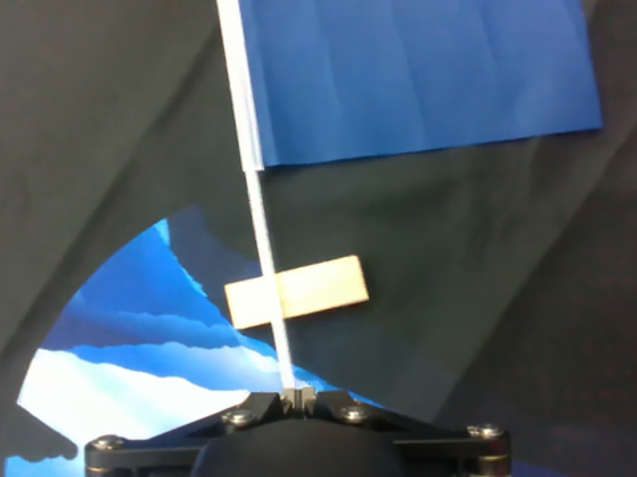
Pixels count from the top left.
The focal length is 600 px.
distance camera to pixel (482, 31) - 35 centimeters
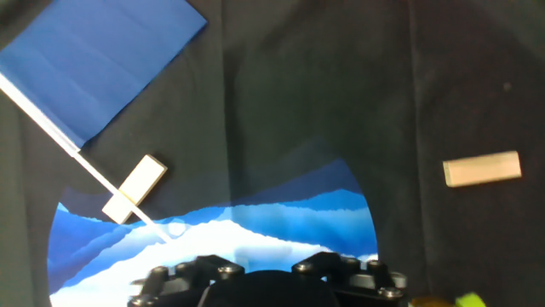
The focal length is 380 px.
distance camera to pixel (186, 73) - 42 centimeters
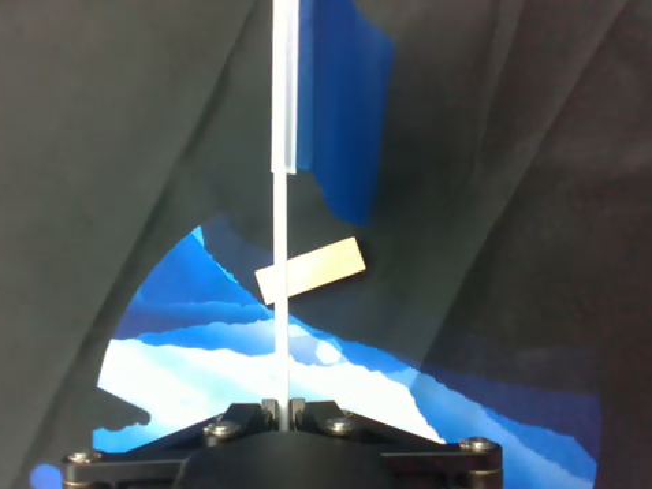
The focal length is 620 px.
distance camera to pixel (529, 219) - 45 centimeters
